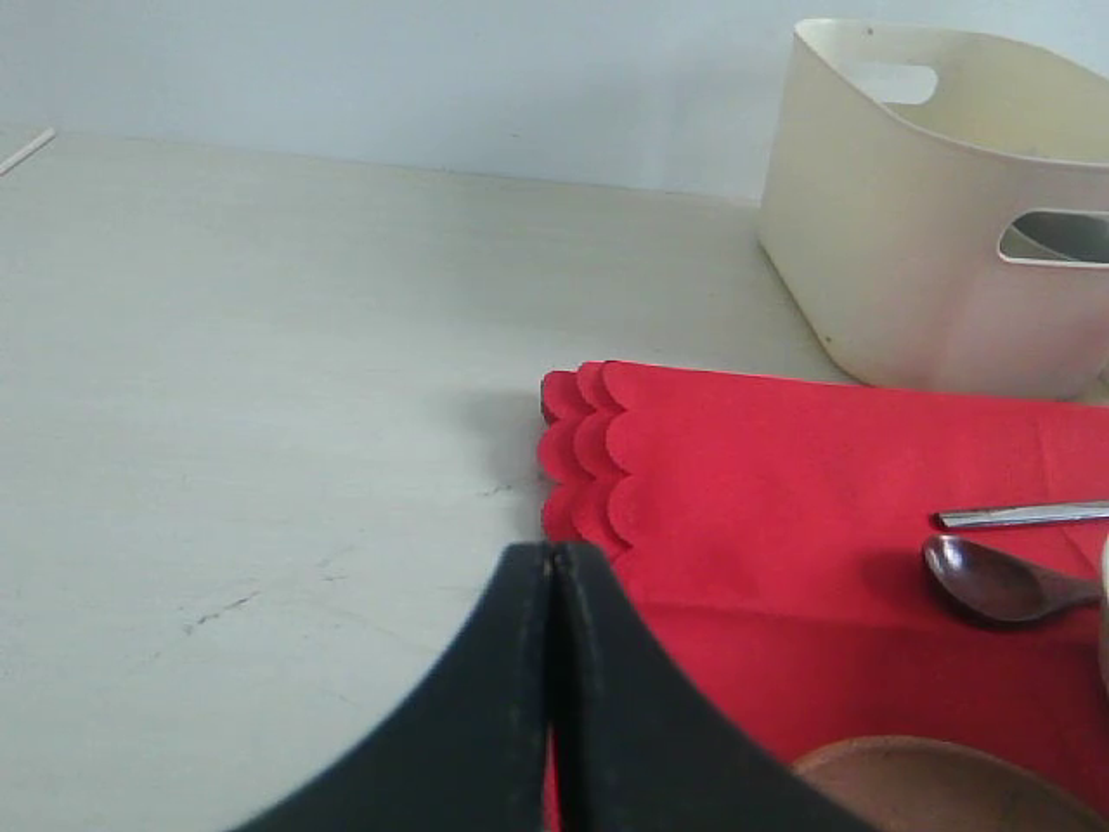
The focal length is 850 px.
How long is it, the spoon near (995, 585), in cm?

~6 cm.

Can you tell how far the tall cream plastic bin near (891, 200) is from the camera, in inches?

~17 in.

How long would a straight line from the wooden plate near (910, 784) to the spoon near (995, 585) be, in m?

~0.11 m.

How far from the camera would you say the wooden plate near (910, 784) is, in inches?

~11 in.

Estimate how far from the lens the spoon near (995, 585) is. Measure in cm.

~35 cm.

